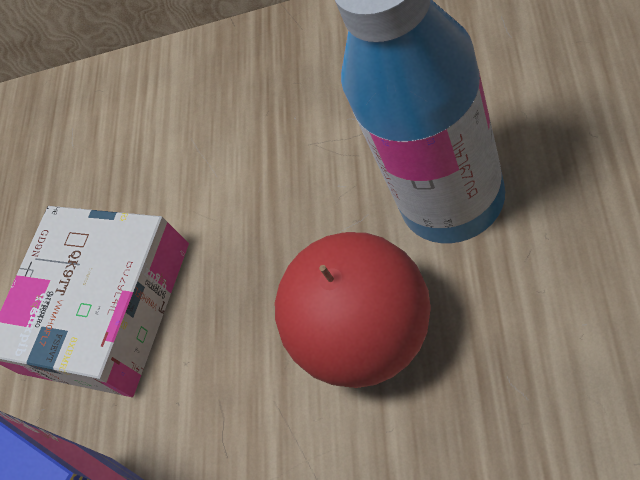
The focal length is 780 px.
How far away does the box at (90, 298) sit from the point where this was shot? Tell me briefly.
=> About 368 mm.
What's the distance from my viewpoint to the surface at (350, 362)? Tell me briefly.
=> 297 mm, roughly.
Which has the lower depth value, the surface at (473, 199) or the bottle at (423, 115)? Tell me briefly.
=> The bottle at (423, 115) is closest.
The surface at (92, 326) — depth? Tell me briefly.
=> Looks like 360 mm.
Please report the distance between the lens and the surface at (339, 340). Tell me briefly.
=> Estimated at 294 mm.
